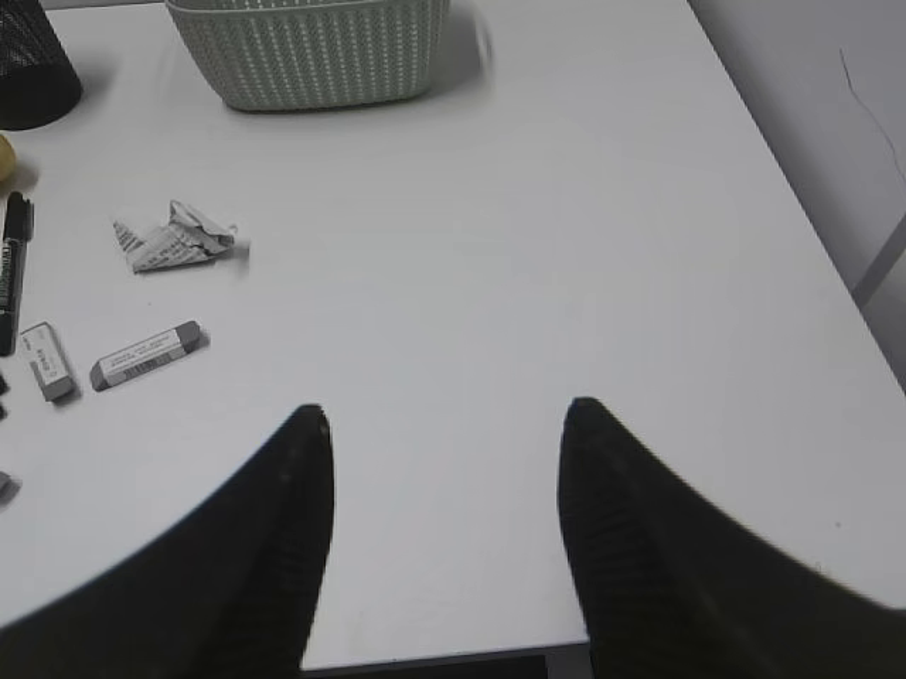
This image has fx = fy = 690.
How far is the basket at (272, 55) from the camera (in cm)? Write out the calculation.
Physical size ≈ 17.3 cm
Edge pixels: (191, 55), (435, 55)
Size in pixels = 435 - 191 = 244 px
Depth = focal length · physical size / size in pixels = 690 · 17.3 / 244 = 48.9 cm
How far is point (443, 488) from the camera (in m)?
0.349
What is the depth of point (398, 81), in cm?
52.3
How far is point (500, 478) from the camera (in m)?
0.352
